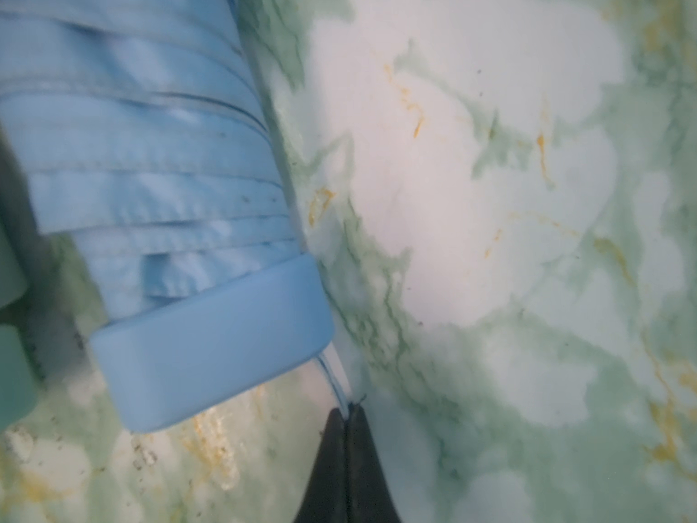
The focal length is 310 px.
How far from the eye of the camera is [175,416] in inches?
2.52

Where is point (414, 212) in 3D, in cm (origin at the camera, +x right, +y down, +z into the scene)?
(2.1, -1.5, 9.8)

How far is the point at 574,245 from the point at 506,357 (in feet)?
0.13

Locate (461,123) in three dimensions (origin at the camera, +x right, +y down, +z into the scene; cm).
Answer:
(3.6, -4.1, 9.8)

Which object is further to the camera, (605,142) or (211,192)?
(605,142)

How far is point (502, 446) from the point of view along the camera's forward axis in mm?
105

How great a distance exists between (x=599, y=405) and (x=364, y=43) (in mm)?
134

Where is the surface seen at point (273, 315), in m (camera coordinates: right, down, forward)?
(-0.017, 0.012, 0.070)

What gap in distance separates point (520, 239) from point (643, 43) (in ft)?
0.23

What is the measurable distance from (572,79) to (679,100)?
3.7cm

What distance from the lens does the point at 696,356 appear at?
108mm

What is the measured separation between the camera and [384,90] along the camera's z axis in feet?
0.31

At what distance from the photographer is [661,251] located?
105 mm

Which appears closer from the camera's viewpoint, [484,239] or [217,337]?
[217,337]

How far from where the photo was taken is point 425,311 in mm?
100

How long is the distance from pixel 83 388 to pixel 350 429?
85mm

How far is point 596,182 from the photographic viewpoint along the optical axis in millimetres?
102

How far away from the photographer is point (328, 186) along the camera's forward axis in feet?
0.31

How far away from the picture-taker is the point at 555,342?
104mm

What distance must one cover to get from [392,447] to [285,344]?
0.06 meters
